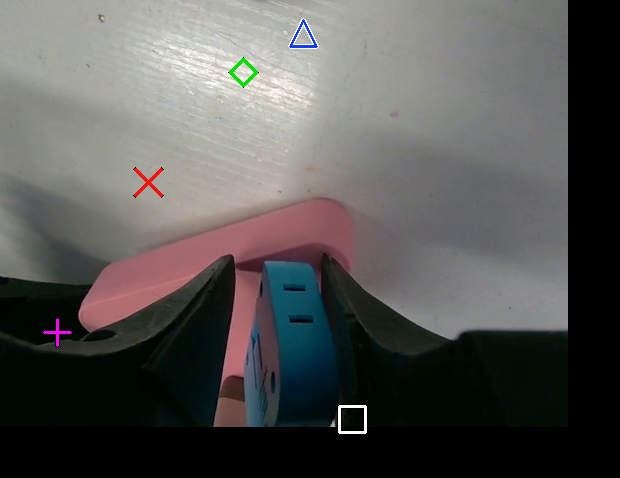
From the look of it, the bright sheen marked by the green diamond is 5.8 in from the camera.
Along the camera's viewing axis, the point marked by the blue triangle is 5.3 in out.
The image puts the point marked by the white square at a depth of 2.8 in.
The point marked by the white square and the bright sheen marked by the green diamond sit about 4.9 in from each other.
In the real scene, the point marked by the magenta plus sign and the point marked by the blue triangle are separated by 7.8 in, point to point.
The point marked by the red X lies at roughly 7.5 in from the camera.
